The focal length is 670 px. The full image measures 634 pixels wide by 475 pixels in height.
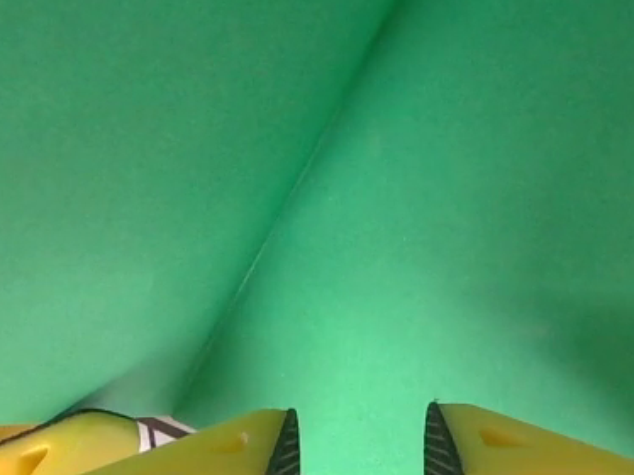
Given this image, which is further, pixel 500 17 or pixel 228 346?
pixel 228 346

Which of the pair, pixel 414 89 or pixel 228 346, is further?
pixel 228 346

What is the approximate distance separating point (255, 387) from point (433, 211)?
0.071 meters

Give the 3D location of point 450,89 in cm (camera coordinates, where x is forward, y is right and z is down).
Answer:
(11.3, 2.3, -2.5)

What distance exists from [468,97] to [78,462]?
96 mm

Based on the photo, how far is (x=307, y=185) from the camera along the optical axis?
5.57 inches

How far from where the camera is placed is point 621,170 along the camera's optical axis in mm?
94

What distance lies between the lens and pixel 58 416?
140 millimetres

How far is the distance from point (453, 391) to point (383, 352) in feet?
0.056

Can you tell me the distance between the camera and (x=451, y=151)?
11.5 centimetres

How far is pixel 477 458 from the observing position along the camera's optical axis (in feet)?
0.243

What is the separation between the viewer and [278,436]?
0.083 m

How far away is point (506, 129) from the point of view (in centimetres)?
10.7

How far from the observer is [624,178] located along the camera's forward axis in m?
0.094

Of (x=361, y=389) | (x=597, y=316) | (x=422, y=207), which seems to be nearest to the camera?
(x=597, y=316)

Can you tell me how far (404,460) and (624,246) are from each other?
66mm

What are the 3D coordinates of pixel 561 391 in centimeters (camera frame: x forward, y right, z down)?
(10.8, 4.0, 2.5)

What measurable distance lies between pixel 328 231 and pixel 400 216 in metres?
0.020

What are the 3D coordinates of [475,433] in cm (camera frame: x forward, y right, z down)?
(8.0, 1.9, 2.3)

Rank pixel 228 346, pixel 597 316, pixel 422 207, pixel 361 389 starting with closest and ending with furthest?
pixel 597 316
pixel 422 207
pixel 361 389
pixel 228 346

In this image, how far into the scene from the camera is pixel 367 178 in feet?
0.426

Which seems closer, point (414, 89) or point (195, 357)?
point (414, 89)

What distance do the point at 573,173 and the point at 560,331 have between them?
25 millimetres
